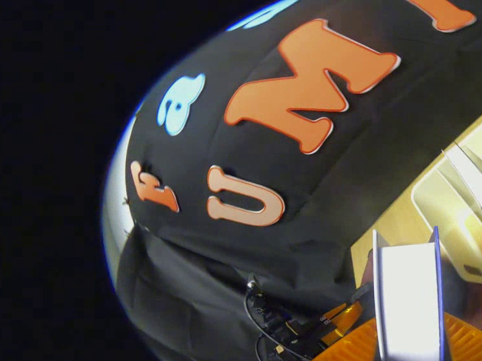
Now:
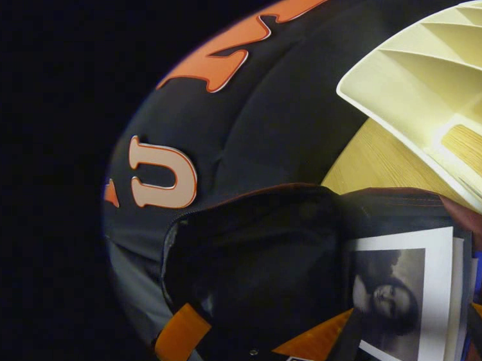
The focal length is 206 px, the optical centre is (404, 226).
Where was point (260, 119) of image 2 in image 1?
[346, 179]
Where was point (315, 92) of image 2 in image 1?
[385, 161]
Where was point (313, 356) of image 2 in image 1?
on the gripper
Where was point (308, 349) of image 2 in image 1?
on the gripper
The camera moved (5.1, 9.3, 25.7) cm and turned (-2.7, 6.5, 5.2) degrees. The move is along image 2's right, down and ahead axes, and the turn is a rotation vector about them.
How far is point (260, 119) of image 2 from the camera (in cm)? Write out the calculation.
Match in image 1: (346, 179)
Lens distortion: too large to triangulate
Depth: about 30.1 cm
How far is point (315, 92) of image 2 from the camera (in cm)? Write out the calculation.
Match in image 1: (385, 161)
Lens distortion: too large to triangulate
Depth: about 33.9 cm
